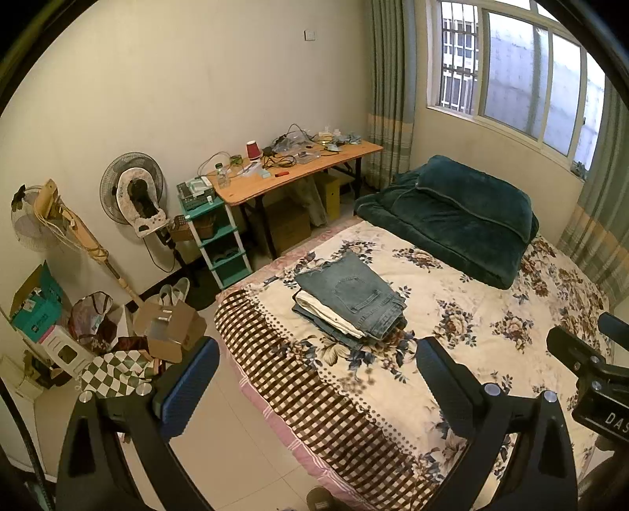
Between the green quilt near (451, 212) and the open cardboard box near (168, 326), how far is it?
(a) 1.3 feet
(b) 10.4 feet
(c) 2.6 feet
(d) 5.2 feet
d
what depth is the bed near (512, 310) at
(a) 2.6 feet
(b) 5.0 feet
a
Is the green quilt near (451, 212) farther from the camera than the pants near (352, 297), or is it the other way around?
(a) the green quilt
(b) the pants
a
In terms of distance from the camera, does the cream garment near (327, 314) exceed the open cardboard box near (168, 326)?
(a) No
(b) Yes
a
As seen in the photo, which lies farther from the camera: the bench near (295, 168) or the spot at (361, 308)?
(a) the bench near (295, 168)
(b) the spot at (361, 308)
a
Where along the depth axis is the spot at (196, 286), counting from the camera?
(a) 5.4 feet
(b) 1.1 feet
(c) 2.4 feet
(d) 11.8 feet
a
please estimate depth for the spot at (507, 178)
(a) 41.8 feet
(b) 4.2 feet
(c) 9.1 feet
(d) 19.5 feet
b
